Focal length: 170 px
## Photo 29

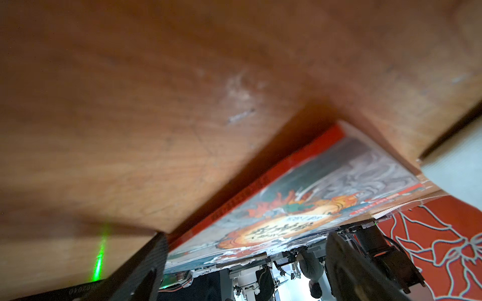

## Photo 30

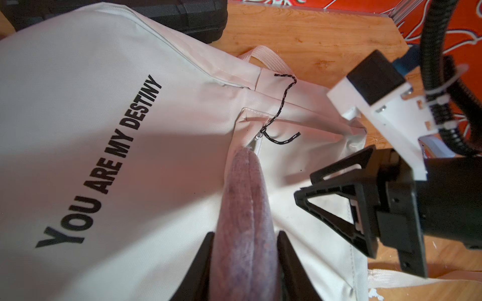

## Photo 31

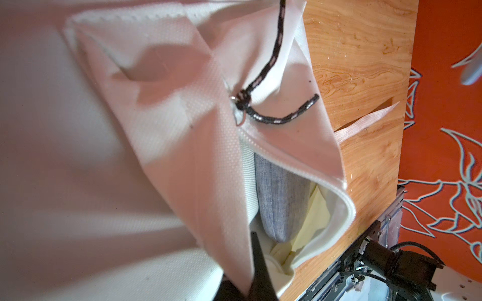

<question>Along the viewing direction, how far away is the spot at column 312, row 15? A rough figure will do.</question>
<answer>0.24 m</answer>
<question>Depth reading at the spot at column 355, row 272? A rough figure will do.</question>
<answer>0.44 m</answer>
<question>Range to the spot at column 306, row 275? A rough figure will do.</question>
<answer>0.34 m</answer>
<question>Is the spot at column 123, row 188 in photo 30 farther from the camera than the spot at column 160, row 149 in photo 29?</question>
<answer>Yes</answer>
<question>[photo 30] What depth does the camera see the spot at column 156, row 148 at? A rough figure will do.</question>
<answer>0.19 m</answer>
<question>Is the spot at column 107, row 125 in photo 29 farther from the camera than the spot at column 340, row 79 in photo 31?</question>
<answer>No</answer>
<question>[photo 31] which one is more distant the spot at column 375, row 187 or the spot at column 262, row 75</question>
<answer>The spot at column 375, row 187</answer>
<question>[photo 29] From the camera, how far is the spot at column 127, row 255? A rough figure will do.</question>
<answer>0.12 m</answer>
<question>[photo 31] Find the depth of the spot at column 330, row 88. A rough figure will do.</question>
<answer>0.29 m</answer>
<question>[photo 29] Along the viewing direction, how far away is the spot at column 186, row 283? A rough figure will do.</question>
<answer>0.26 m</answer>
